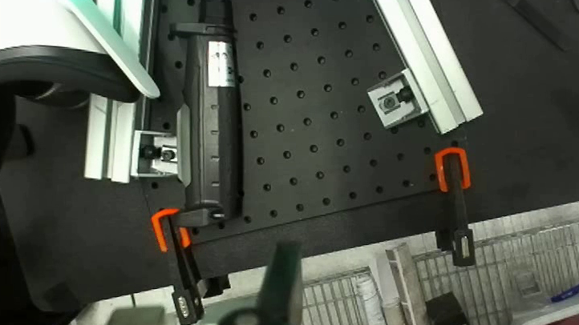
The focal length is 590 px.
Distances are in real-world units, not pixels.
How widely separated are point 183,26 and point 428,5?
21.0cm

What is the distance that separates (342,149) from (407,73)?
96mm

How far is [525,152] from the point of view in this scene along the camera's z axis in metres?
0.527

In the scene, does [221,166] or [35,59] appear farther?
[221,166]

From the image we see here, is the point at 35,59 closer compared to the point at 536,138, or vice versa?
the point at 35,59

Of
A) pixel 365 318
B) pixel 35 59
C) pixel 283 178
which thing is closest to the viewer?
pixel 35 59

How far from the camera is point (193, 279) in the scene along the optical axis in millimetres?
564

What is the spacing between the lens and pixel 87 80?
0.426m

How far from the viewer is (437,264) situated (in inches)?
46.98

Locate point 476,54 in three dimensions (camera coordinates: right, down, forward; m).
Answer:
(0.171, -0.099, 0.529)

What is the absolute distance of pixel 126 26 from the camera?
52.5cm

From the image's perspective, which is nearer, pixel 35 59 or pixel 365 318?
pixel 35 59

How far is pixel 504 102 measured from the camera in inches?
20.75

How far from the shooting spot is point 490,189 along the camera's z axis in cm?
53.3

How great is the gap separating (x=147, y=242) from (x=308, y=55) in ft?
0.778

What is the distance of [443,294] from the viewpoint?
46.78 inches

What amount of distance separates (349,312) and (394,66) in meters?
0.818

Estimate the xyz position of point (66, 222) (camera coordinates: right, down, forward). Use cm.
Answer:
(-21.4, 5.9, 60.0)

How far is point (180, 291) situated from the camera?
0.546 metres

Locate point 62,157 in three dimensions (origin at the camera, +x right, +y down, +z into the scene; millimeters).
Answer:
(-215, -4, 596)

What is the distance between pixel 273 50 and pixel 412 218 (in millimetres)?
201

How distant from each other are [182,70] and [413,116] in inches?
8.43

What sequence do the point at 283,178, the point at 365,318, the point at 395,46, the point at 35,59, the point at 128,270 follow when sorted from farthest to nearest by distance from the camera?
1. the point at 365,318
2. the point at 128,270
3. the point at 283,178
4. the point at 395,46
5. the point at 35,59
